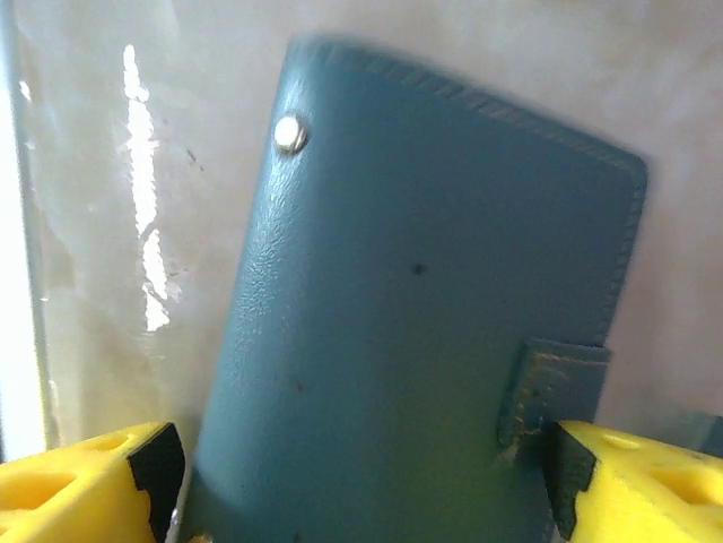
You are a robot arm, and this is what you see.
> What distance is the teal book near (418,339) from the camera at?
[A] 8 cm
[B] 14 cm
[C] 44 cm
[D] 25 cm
A
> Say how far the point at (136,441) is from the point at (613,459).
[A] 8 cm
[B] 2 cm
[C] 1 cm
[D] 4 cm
A
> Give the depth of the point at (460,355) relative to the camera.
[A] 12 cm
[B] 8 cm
B
